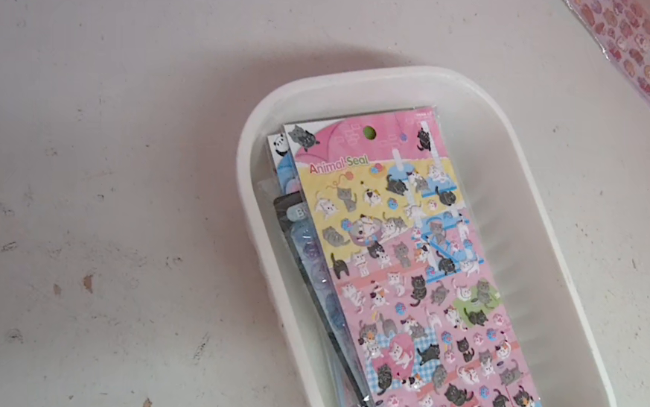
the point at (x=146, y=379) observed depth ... 257 mm
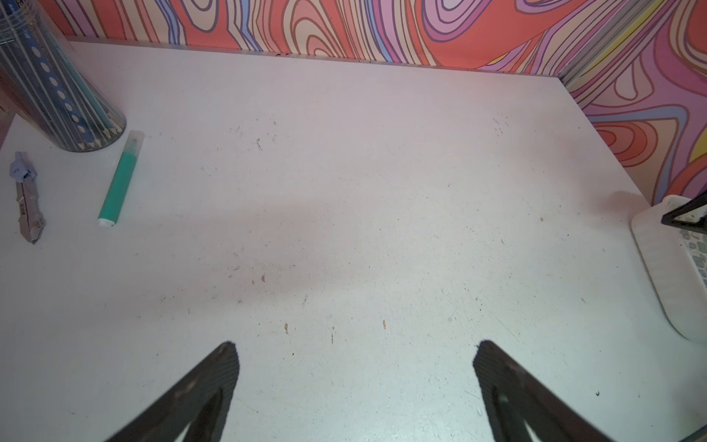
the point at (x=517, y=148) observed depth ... 514 mm
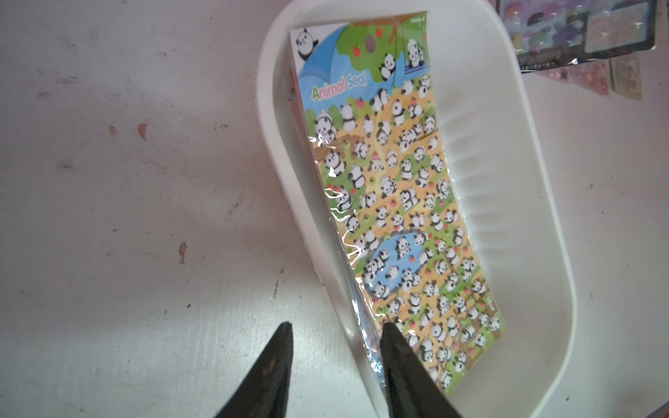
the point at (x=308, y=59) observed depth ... 108 mm
